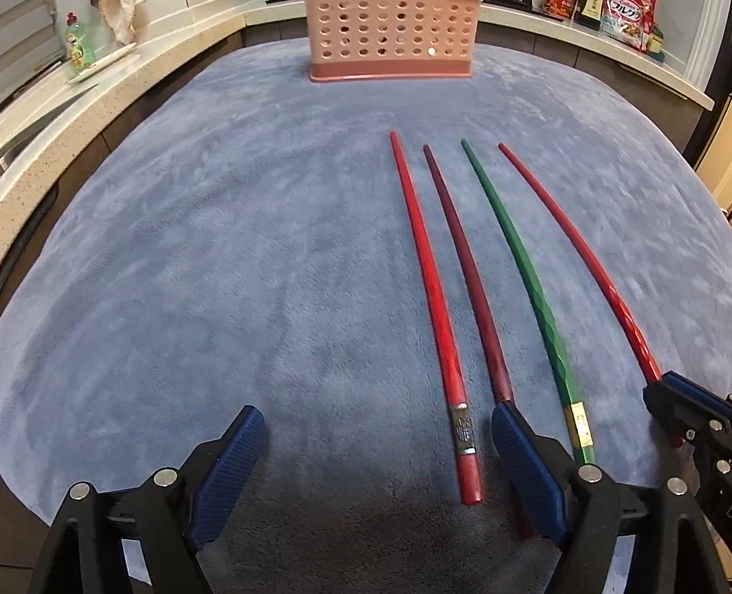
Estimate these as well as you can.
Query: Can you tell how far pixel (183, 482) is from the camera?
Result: approx. 69 mm
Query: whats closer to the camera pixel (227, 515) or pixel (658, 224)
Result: pixel (227, 515)
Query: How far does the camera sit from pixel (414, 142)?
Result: approx. 233 mm
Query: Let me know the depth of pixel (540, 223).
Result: approx. 187 mm
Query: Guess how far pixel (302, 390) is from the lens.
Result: approx. 134 mm
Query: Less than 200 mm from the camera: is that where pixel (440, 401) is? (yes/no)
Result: yes
